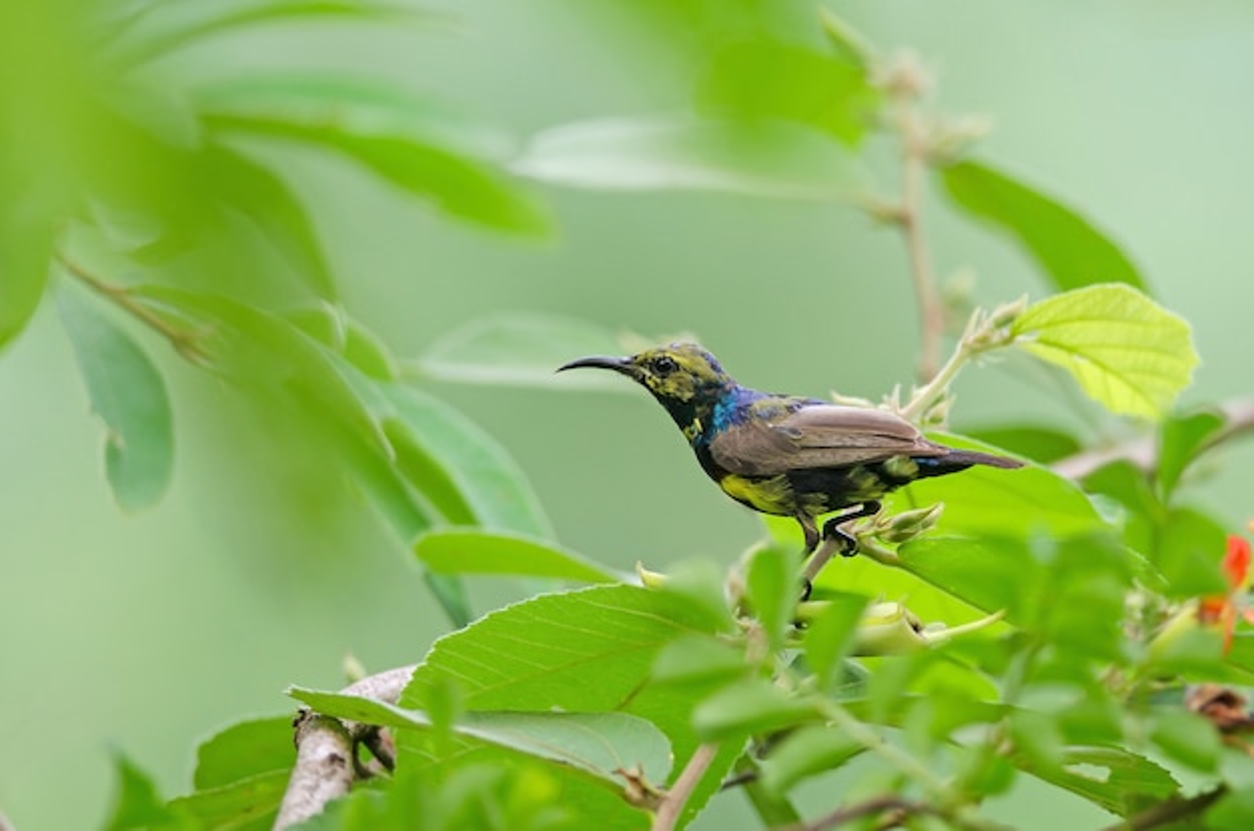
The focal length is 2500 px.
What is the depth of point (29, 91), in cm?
33.4
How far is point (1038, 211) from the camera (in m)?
0.916
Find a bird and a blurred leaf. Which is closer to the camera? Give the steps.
Bird: pixel (790, 443), depth ≈ 61.2 cm
Blurred leaf: pixel (525, 731), depth ≈ 54.6 cm
Depths: 54.6 < 61.2
Closer to the camera: blurred leaf
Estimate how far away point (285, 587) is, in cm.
35.2
